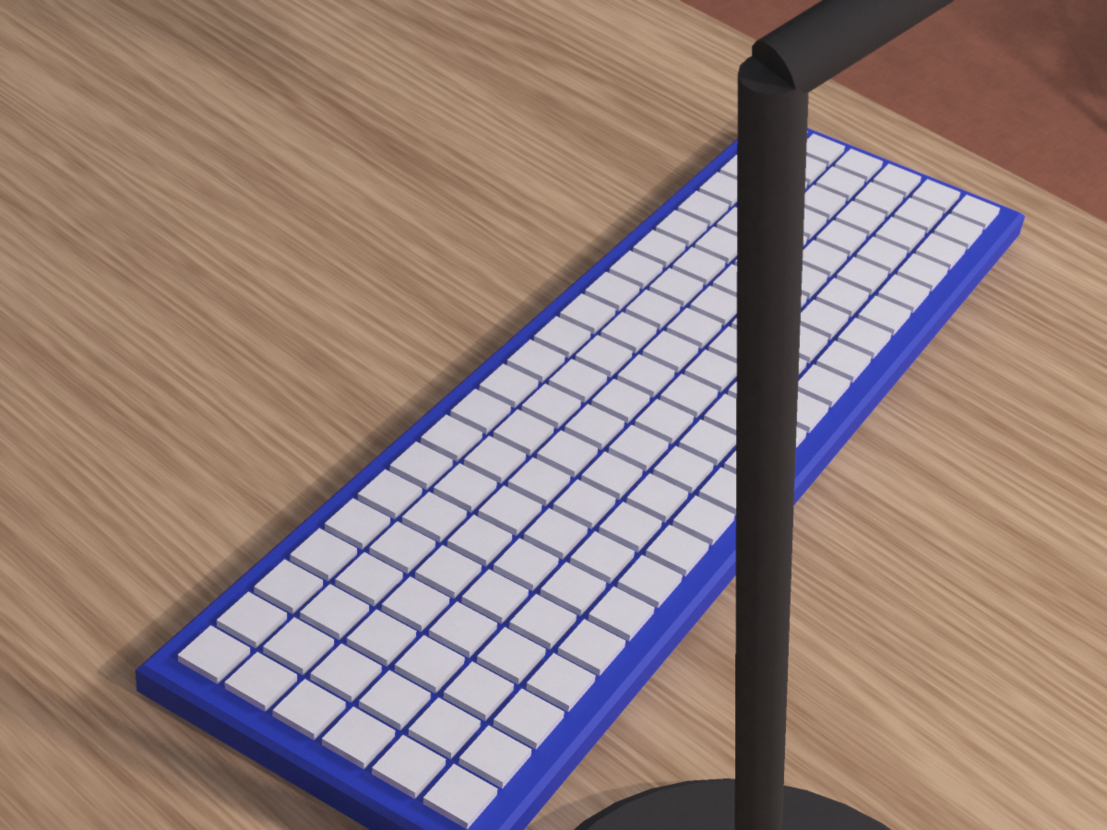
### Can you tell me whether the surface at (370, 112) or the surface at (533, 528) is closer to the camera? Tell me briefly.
The surface at (533, 528), by the look of it.

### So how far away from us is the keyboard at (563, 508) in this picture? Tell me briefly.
Looks like 0.691 meters.

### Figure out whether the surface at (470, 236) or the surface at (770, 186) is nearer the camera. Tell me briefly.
The surface at (770, 186) sits closer.

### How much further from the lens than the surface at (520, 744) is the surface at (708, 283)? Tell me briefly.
By about 0.198 meters.

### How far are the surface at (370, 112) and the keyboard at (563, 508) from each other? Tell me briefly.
My estimate is 0.290 meters.

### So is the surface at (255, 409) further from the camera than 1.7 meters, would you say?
Nope

